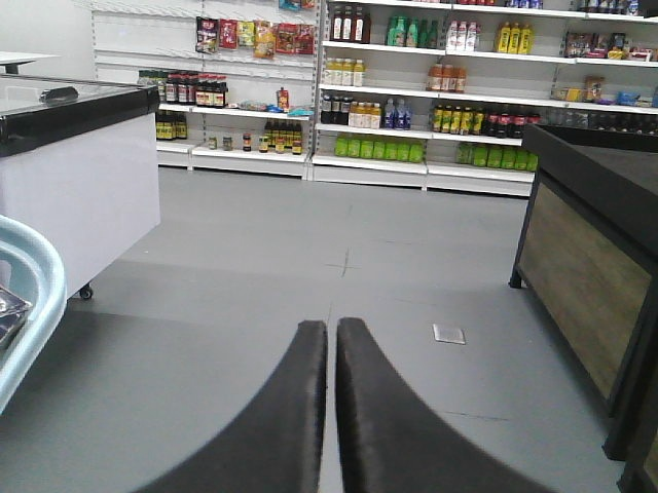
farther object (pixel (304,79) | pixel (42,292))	pixel (304,79)
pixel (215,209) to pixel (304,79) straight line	1.49 m
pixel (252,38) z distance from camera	3.96 m
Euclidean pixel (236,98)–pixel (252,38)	0.48 m
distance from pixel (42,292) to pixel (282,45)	3.96 m
